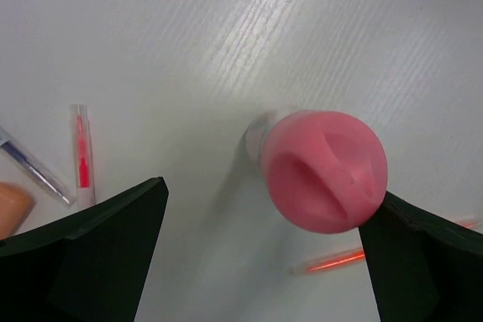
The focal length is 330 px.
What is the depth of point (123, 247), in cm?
10.9
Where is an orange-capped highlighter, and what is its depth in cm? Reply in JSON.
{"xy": [15, 200], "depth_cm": 19.7}
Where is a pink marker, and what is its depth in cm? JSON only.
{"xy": [322, 160], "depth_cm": 10.0}
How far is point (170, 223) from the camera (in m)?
0.226
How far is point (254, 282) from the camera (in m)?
0.240
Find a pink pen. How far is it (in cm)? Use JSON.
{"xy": [81, 128], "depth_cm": 20.9}
